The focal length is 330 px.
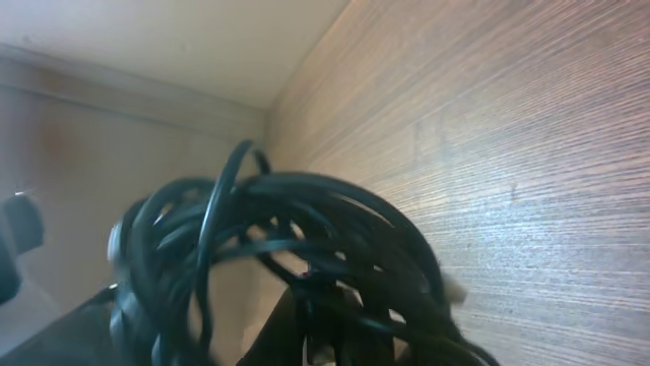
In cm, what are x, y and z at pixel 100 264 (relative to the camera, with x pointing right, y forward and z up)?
(-49.6, 73.0, -18.5)

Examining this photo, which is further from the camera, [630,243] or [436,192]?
[436,192]

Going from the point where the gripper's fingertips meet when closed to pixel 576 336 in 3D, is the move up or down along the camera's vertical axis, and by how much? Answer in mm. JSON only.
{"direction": "down", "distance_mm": 55}

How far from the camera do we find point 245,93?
2.841 feet

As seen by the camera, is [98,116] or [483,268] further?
[98,116]

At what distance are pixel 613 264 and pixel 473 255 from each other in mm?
91

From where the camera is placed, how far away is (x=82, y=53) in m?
0.747

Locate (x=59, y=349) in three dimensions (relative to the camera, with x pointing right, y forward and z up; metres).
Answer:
(-0.090, 0.112, -0.057)

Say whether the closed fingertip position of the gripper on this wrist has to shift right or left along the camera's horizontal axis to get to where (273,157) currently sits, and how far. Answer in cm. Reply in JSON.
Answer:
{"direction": "left", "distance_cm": 11.8}

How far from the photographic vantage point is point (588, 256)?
0.191 meters

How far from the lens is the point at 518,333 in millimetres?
220

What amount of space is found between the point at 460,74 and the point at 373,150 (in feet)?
0.471

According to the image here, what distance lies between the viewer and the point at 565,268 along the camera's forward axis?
201 millimetres

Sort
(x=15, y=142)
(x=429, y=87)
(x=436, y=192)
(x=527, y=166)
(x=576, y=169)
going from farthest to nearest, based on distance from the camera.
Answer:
(x=15, y=142) > (x=429, y=87) > (x=436, y=192) > (x=527, y=166) > (x=576, y=169)

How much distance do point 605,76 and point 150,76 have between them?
2.894 ft

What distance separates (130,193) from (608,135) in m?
0.857

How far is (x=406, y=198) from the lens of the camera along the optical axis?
344 millimetres

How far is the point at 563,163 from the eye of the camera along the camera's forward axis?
8.32 inches

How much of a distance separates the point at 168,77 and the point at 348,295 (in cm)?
87.8

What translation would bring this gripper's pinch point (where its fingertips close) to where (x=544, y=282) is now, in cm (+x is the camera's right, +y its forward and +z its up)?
(14.4, 11.5, -2.9)

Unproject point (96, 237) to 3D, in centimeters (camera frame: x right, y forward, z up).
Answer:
(-50.7, 73.7, -12.4)

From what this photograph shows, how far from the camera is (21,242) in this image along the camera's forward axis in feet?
0.415

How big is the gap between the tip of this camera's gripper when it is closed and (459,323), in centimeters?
21.6

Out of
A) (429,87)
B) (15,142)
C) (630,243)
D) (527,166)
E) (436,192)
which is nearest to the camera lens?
(630,243)

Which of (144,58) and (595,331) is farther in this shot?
(144,58)

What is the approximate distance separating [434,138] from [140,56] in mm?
714

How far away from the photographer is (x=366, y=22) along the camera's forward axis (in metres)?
0.492
